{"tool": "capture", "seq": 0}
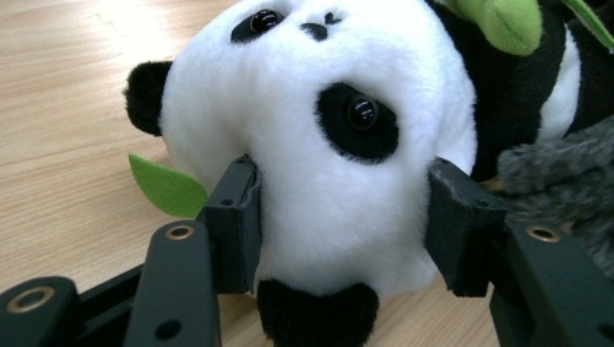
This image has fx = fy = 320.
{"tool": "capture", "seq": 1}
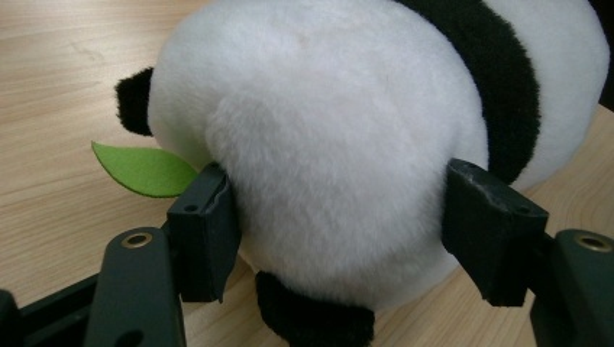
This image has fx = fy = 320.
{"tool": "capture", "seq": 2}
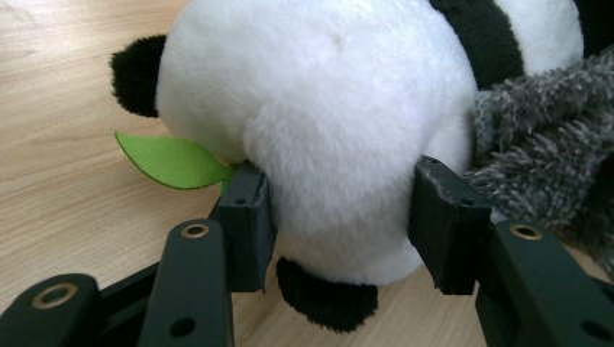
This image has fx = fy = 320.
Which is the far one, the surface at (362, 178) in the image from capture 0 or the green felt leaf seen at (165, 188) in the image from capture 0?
the green felt leaf seen at (165, 188) in the image from capture 0
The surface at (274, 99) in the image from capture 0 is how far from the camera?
3.7 inches
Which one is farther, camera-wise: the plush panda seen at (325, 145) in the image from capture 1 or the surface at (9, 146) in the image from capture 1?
the surface at (9, 146) in the image from capture 1
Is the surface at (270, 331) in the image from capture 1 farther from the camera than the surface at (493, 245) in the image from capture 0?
yep
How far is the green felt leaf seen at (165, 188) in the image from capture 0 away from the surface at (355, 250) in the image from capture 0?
3.2 inches
